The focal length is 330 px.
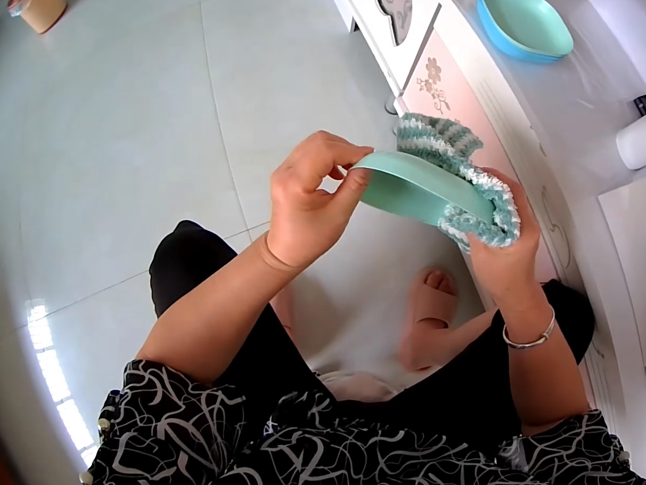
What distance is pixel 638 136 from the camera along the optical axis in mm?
261

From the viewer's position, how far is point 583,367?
1.146 feet

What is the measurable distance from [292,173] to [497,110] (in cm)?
30.3

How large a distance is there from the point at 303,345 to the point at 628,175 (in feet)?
2.141

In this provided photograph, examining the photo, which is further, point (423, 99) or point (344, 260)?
point (344, 260)

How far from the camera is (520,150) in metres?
0.343

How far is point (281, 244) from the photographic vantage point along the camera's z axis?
24.9cm

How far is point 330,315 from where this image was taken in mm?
684

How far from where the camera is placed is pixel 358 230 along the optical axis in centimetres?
75.8

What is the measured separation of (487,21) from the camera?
286 mm

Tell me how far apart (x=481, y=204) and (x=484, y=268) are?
64 mm

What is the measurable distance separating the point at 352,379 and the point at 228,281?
0.340m

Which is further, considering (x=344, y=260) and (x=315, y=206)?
(x=344, y=260)

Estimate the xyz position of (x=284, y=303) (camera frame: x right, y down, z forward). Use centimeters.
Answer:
(-8.0, 12.1, 64.6)

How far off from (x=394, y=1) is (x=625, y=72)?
1.519 ft

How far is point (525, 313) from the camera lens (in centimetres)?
23.4

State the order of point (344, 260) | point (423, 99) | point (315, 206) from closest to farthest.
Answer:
1. point (315, 206)
2. point (423, 99)
3. point (344, 260)

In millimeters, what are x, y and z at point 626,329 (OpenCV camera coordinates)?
(363, 122, 262)

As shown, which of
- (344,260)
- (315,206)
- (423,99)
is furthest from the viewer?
(344,260)

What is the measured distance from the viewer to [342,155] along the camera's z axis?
22.2 centimetres

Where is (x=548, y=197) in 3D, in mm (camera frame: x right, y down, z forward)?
(269, -51, 321)

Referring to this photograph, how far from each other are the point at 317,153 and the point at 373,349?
58.1 cm
